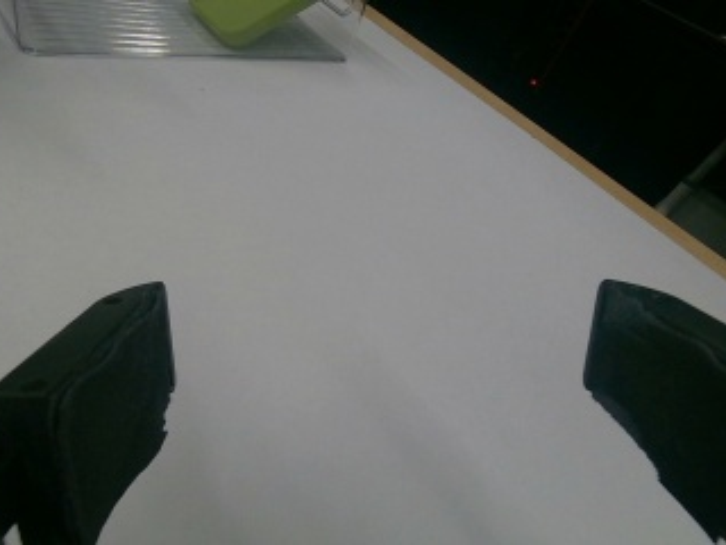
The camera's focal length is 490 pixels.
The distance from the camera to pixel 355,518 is 15.6 centimeters.
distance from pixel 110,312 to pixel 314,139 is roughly 25.3 centimeters
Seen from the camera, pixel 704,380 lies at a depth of 7.3 centimeters.
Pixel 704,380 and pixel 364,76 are 39.5 centimeters apart.
